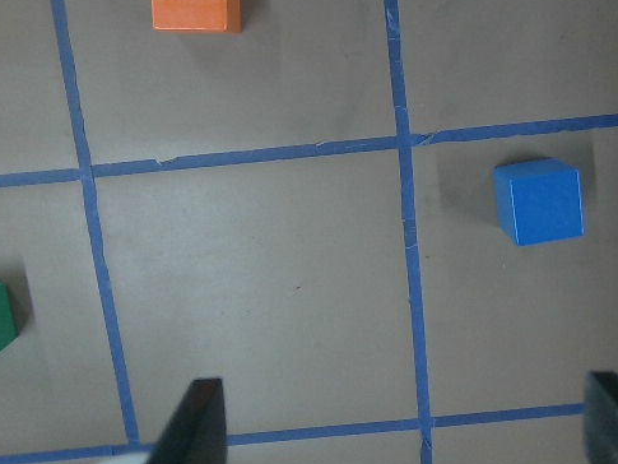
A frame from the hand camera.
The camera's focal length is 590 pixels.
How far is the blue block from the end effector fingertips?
27.9 cm.

